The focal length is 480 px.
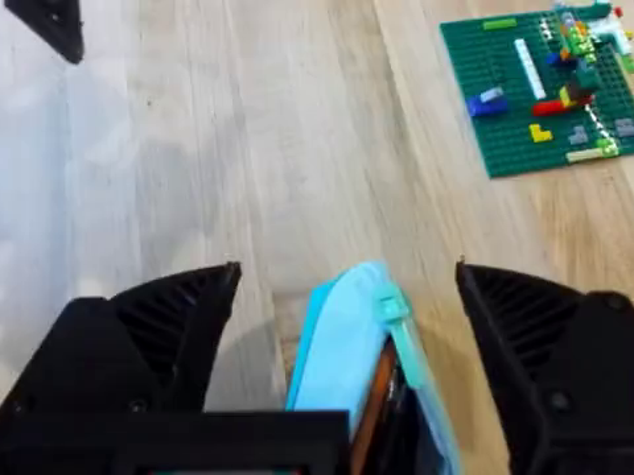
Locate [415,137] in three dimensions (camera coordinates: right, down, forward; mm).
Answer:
(85, -86, 411)

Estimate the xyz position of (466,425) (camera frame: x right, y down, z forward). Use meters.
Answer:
(0.107, 0.135, 0.343)

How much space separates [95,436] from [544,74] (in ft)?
1.478

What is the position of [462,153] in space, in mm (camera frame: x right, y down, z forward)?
(126, -72, 408)

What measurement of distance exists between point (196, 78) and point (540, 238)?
0.320m

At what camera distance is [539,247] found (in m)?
0.385

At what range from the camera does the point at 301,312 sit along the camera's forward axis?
363 millimetres

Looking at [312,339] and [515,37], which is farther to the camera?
[515,37]

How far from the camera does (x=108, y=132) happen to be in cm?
40.0

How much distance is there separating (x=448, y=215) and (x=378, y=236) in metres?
0.062

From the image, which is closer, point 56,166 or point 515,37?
point 56,166

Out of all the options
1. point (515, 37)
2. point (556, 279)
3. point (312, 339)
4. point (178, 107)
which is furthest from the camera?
point (515, 37)

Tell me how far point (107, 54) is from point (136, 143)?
90mm

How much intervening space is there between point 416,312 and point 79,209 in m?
0.269

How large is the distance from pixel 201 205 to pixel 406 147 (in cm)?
17.6

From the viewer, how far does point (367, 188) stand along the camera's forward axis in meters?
0.395

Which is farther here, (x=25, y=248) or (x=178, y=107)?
(x=178, y=107)

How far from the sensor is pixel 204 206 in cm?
38.4

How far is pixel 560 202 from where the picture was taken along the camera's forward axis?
39.8cm

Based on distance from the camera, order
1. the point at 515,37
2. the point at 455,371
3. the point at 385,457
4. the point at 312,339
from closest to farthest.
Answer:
the point at 385,457
the point at 312,339
the point at 455,371
the point at 515,37

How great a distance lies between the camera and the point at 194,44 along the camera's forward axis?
429mm

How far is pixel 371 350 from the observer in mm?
259

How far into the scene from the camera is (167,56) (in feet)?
1.393
